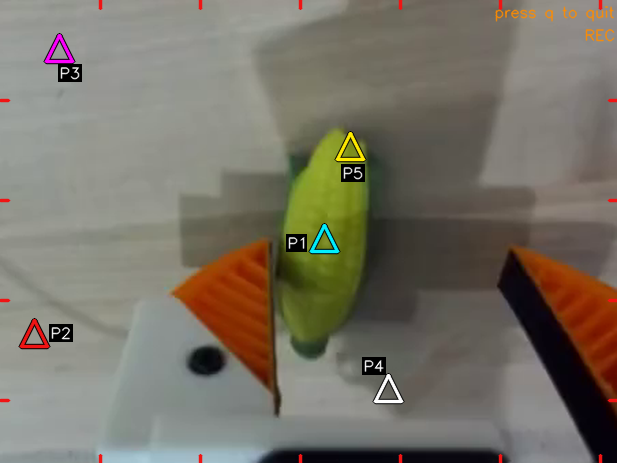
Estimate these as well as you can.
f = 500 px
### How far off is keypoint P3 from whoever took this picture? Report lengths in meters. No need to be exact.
It's 0.18 metres away.

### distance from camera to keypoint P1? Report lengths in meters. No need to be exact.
Depth: 0.18 metres.

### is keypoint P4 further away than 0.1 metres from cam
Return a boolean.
True

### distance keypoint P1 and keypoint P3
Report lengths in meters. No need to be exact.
I'd say 0.12 metres.

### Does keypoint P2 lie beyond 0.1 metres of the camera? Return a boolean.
True

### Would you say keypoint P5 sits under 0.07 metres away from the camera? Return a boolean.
False

